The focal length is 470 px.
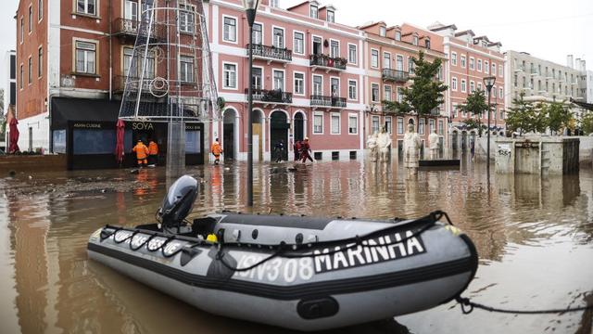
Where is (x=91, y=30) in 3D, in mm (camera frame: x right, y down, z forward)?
(-11383, -7580, 26125)

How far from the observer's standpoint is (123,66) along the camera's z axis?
2706 centimetres

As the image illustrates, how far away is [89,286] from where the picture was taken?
4996 mm

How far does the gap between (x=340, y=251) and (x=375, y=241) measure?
0.89 feet

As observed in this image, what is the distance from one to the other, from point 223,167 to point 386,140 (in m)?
9.19

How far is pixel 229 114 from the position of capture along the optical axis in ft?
113

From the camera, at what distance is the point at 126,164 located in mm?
25625

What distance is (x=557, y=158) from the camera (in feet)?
59.7

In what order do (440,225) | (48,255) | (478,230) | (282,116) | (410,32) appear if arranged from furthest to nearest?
(410,32) → (282,116) → (478,230) → (48,255) → (440,225)

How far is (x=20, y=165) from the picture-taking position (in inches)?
808

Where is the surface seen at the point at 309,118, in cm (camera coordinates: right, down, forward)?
(113, -408, 3953)

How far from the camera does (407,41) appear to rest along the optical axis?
50156 millimetres

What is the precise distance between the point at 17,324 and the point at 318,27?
38596mm

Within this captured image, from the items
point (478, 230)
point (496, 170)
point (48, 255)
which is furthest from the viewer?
point (496, 170)

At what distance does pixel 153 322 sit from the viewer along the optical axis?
13.4ft

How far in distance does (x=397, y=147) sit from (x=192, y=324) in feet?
147

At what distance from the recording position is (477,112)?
164 feet

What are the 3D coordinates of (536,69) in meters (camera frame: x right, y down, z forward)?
(36.75, -14.94, 72.00)

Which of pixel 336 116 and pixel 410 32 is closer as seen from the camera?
pixel 336 116

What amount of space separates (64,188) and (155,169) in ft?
30.9

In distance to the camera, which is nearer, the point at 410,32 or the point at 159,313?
the point at 159,313

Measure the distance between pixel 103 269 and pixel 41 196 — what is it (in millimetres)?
8360

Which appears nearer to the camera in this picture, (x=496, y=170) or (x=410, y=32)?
(x=496, y=170)
